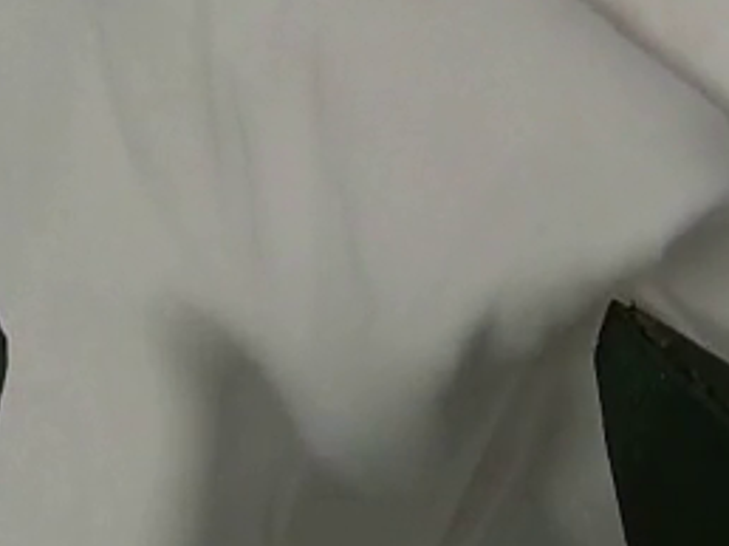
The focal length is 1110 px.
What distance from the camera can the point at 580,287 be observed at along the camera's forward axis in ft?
0.530

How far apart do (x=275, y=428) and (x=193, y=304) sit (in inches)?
1.14

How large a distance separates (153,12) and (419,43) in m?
0.060

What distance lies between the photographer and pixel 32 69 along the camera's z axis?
0.231 m

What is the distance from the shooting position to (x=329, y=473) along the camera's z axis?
189 mm

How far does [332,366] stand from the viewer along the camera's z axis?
18.5 centimetres

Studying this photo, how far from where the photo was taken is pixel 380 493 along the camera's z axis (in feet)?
0.606

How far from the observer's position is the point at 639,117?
0.153 meters

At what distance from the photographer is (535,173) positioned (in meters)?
0.163

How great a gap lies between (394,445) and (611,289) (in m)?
0.044

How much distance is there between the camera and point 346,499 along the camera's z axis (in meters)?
0.188

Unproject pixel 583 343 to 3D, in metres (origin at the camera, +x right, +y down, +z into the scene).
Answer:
(0.033, 0.011, 0.170)

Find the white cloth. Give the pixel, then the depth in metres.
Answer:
[179, 77], 0.204 metres

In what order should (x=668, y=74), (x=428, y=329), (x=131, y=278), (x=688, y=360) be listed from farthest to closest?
1. (x=131, y=278)
2. (x=428, y=329)
3. (x=668, y=74)
4. (x=688, y=360)

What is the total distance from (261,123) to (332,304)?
35 mm

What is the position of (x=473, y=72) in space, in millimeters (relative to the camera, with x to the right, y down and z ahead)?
(17, -31, 169)

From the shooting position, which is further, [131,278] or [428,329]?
[131,278]

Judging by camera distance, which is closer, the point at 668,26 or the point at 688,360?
the point at 688,360
